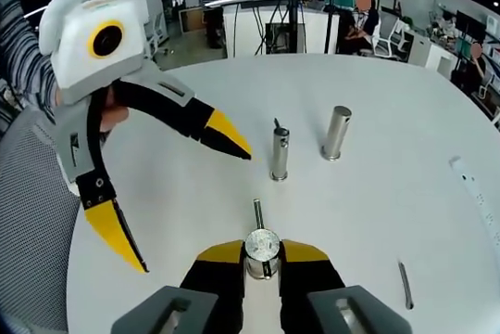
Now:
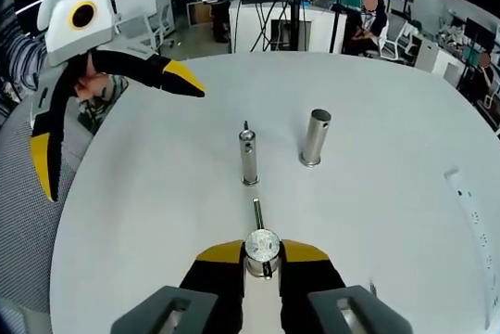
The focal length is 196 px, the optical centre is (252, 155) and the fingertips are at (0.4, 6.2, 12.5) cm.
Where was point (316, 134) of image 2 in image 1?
[338, 128]
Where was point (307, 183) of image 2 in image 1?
[329, 176]
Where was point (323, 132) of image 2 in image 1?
[345, 126]
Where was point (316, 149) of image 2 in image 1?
[337, 144]
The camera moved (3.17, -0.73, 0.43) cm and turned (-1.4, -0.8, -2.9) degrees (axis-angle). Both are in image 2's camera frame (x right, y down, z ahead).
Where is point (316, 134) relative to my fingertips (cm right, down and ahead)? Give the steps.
In image 1: (338, 128)
Lens distortion: too large to triangulate
Depth by eye ≈ 18.3 cm
Right of the camera ≈ 6.2 cm
Down from the camera ≈ -2.0 cm
Offset = (right, down, depth) - fingertips = (6.2, -2.0, 18.3) - (0.4, 6.2, 12.5) = (5.8, -8.2, 5.8) cm
If I closed now, would that point be between the fingertips? no
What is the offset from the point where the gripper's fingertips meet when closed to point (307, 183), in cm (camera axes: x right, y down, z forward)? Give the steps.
In image 1: (329, 176)
Lens distortion: too large to triangulate
Depth by eye ≈ 20.1 cm
Right of the camera ≈ 5.9 cm
Down from the camera ≈ 3.0 cm
Offset = (right, down, depth) - fingertips = (5.9, 3.0, 20.1) - (0.4, 6.2, 12.5) = (5.5, -3.2, 7.6) cm
If I closed now, would that point be between the fingertips? no
